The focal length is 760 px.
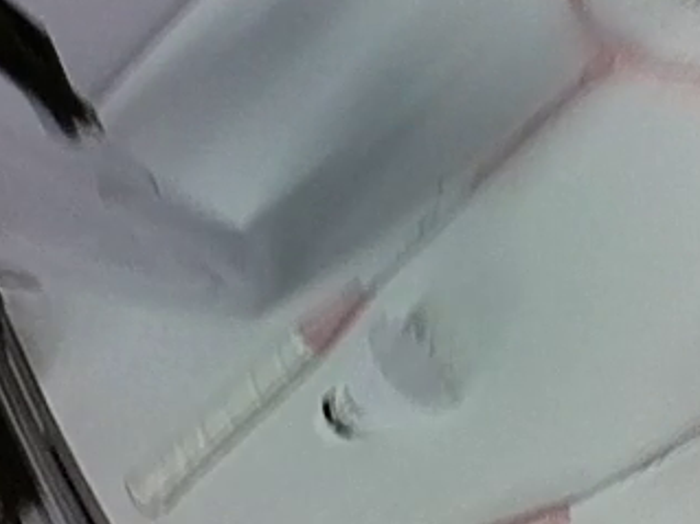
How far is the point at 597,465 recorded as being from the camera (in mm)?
373

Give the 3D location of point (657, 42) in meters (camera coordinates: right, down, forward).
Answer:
(0.193, -0.140, 0.437)

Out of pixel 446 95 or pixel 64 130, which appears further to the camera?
pixel 446 95

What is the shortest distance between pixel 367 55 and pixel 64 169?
1.132 feet

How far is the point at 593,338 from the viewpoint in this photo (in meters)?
0.397

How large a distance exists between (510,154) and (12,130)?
318 mm

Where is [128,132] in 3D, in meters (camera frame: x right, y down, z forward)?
(-0.195, -0.110, 0.635)

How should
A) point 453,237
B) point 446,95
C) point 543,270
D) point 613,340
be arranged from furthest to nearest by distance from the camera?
point 446,95 > point 453,237 > point 543,270 > point 613,340

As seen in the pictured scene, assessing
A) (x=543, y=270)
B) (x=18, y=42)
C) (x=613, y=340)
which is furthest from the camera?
(x=543, y=270)

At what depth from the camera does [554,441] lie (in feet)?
1.275

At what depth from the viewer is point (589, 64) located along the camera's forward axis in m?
0.455

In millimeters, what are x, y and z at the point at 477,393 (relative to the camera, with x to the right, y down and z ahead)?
(71, 75, 418)

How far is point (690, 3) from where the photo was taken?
0.434 metres

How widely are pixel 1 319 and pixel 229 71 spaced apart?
29.8 cm

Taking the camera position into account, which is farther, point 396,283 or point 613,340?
point 396,283

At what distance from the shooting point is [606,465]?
14.61 inches

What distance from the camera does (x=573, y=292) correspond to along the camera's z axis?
1.351 feet

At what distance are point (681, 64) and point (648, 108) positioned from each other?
0.037 m

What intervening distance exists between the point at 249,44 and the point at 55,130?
1.294ft

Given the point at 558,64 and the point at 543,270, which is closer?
the point at 543,270

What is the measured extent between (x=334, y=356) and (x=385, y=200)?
0.348ft

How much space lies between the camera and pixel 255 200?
21.25 inches

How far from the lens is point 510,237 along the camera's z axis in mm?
441
